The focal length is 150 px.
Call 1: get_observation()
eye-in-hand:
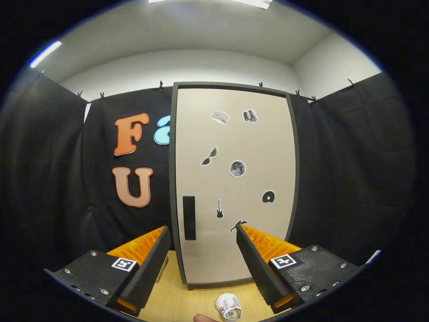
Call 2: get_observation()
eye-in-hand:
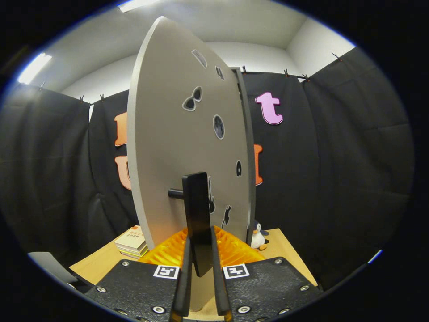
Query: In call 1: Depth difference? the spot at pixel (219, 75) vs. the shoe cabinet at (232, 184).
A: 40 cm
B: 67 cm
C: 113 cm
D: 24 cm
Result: B
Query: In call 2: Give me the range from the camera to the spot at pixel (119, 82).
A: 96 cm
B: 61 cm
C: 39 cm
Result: A
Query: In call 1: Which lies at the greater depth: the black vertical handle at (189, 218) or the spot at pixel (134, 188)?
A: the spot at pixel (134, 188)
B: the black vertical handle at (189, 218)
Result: A
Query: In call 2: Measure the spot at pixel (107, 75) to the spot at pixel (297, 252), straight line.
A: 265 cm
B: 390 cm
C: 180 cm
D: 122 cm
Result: A
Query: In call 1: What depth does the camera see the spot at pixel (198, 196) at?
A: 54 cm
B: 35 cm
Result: B
